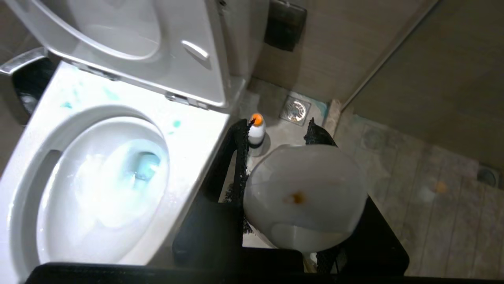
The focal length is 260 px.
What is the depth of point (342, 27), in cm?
63.0
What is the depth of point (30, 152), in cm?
51.8
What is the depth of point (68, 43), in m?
0.48
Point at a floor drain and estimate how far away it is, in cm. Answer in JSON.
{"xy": [295, 109], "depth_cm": 99.6}
